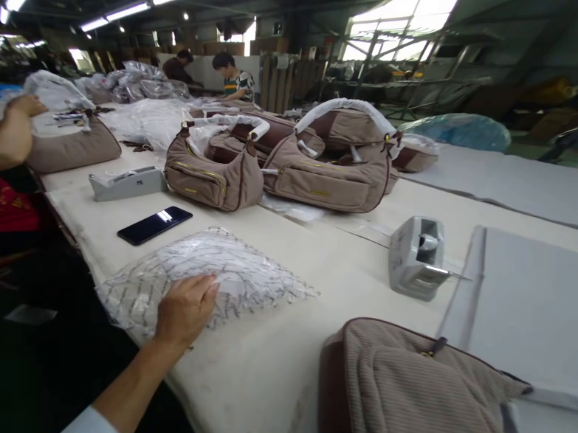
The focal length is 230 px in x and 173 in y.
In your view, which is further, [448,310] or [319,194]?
[319,194]

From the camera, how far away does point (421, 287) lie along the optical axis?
482mm

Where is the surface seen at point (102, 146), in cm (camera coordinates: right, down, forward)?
(-74.4, -37.2, 78.9)

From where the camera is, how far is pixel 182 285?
339 mm

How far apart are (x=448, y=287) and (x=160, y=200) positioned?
0.768 meters

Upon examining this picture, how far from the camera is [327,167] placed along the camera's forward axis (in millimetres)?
598

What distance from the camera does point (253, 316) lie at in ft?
1.260

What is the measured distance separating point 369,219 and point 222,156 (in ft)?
1.641

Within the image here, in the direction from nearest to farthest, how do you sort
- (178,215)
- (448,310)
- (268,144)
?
1. (448,310)
2. (178,215)
3. (268,144)

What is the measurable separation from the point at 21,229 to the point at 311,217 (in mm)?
982

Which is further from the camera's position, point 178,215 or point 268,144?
point 268,144

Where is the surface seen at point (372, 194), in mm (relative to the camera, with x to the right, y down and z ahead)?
(209, -78, 637)

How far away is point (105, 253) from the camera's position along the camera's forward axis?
0.472 metres

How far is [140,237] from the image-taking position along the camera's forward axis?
0.516m

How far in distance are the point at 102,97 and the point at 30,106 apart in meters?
2.055

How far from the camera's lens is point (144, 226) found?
0.551m

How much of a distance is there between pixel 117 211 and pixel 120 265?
0.251 meters

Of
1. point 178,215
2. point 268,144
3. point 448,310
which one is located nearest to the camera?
point 448,310

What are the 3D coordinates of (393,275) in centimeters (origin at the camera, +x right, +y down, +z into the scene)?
(20.4, 15.4, 52.0)

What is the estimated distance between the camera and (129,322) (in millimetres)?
356

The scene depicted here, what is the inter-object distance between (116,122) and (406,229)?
1.410 metres

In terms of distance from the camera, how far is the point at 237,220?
24.50 inches
